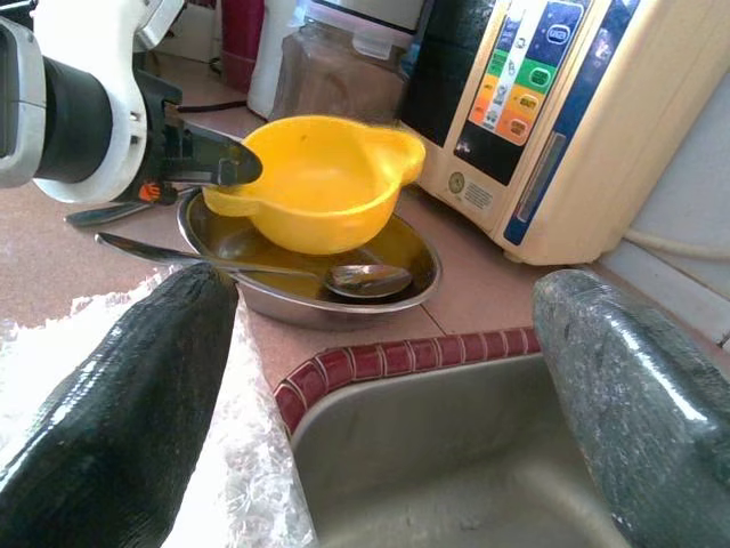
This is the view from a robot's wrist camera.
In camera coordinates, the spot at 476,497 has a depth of 36.8 cm.
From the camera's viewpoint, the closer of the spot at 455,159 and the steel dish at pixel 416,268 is the steel dish at pixel 416,268.
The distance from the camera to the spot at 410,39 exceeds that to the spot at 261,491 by 33.3 cm.
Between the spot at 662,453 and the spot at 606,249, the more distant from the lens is the spot at 606,249.
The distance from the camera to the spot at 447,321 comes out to 30.1 cm.
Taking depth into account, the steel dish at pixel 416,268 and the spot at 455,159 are 16.1 cm apart.
